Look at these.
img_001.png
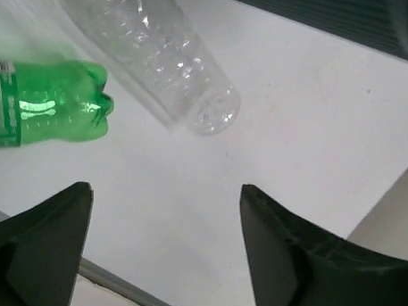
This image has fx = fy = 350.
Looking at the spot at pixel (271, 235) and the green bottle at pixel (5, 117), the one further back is the green bottle at pixel (5, 117).
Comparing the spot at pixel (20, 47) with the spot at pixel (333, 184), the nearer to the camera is the spot at pixel (20, 47).
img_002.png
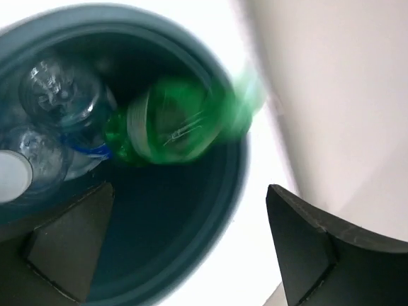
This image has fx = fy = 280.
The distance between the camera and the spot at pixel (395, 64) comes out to 41.2 cm.
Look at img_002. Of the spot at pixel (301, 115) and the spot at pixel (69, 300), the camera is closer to the spot at pixel (69, 300).
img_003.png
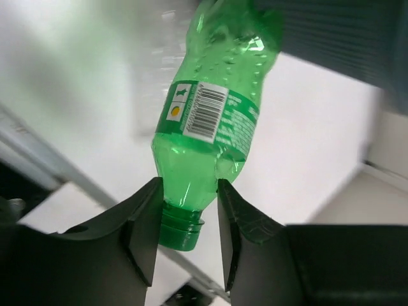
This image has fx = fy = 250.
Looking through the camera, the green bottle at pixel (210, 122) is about 13.8 cm away.
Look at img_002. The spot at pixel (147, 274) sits 24.8 cm from the camera.
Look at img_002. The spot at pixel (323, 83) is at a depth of 52.6 cm.
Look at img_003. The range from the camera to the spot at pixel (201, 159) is 13.7 cm.
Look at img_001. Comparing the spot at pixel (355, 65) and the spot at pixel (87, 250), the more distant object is the spot at pixel (355, 65).
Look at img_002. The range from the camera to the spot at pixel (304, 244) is 9.7 cm.
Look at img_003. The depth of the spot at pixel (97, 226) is 7.6 cm.
